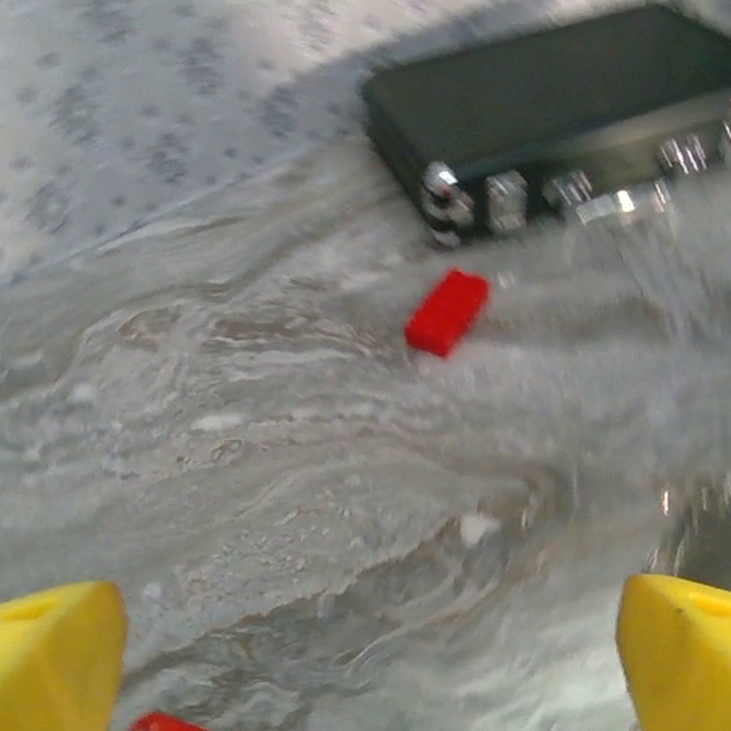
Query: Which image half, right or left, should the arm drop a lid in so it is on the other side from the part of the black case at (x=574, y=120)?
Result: Left.
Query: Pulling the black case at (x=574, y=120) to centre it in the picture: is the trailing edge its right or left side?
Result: Right.
